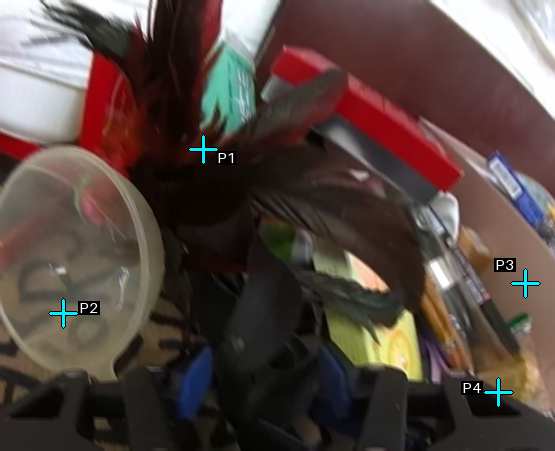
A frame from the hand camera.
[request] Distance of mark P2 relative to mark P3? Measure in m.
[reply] About 0.290 m
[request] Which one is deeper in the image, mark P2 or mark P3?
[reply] Mark P3
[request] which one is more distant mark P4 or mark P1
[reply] Mark P1
